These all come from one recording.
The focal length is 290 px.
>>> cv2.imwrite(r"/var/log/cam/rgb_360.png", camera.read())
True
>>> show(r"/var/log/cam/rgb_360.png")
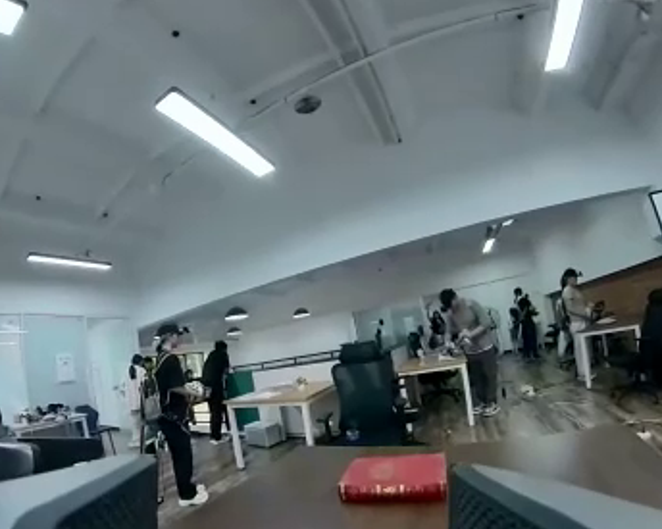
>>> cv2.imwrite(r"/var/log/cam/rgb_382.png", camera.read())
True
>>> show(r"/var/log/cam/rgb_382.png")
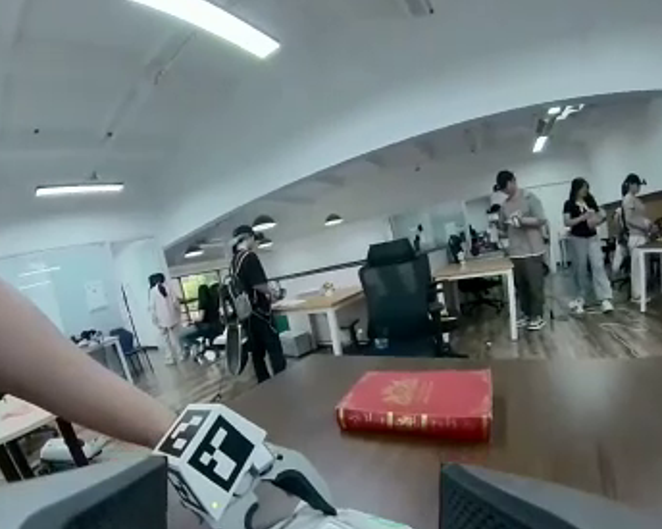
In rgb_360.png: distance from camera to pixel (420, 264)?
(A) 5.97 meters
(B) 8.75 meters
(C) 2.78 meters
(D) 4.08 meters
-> A
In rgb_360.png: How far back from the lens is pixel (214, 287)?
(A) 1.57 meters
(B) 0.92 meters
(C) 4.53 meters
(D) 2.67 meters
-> C
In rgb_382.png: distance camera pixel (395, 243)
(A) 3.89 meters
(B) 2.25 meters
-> B
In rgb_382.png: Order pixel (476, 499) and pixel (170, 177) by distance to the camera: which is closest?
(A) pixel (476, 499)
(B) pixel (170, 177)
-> A
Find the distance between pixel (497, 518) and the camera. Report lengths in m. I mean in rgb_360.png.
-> 0.05 meters
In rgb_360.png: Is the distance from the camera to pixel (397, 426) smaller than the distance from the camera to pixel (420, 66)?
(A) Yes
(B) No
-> A
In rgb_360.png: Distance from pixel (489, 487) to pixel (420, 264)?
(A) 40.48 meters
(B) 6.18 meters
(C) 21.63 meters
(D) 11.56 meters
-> B
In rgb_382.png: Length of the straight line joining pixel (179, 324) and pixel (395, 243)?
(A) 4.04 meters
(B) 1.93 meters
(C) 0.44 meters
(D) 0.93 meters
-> A
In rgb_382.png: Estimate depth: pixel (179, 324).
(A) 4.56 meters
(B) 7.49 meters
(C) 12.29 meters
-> A
